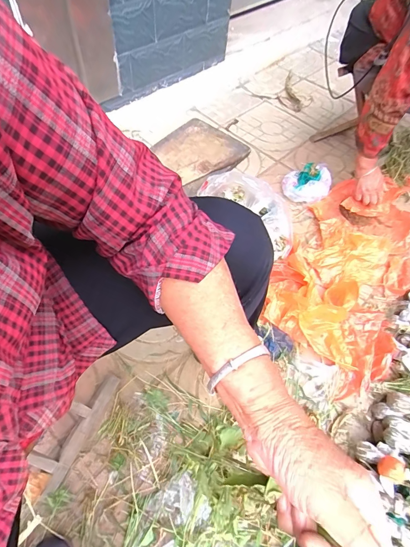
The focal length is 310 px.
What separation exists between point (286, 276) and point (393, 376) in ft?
1.171

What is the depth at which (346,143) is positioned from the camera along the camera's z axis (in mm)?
1257

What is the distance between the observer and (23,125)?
0.173m

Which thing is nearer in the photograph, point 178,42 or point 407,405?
point 407,405

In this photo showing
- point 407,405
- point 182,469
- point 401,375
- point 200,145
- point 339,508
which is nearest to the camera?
point 339,508

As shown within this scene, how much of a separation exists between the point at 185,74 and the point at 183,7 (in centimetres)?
22.6

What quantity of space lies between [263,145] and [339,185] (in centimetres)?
33.6

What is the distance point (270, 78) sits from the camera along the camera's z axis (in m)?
1.450

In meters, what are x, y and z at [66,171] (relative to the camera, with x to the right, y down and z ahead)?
(-0.089, -0.065, 0.203)

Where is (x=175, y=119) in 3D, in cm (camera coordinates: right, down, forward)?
(-12.3, -64.7, 133.7)

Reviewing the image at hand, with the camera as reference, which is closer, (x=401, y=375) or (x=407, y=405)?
(x=407, y=405)

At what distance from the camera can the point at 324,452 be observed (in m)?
0.217

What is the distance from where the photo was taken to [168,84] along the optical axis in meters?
1.314

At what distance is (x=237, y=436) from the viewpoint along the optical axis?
330 millimetres

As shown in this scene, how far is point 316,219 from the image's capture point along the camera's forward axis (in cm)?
101.6

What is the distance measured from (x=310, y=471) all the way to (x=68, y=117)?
278mm

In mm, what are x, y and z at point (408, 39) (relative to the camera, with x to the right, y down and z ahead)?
(473, -541, 746)

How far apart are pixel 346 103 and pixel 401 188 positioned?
0.601 meters

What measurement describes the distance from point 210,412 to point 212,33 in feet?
4.744

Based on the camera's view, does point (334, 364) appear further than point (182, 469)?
Yes

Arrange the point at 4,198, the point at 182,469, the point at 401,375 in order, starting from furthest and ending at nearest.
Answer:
1. the point at 401,375
2. the point at 182,469
3. the point at 4,198

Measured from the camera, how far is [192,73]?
1.387 m

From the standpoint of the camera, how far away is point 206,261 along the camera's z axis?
276 mm
